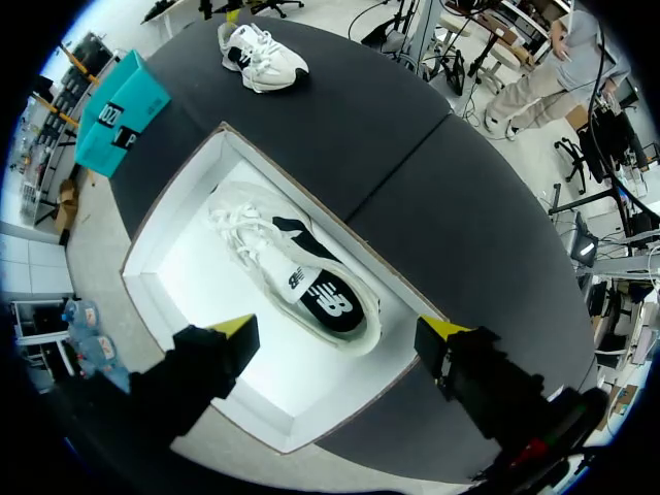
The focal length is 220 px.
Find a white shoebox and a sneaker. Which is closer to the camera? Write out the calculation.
White shoebox: pixel (299, 389), depth ≈ 28.9 cm
Sneaker: pixel (264, 231), depth ≈ 23.2 cm
Comparison: 23.2 < 28.9
Answer: sneaker
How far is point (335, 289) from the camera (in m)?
0.27
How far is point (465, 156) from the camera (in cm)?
33.1
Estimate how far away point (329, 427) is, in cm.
19.7
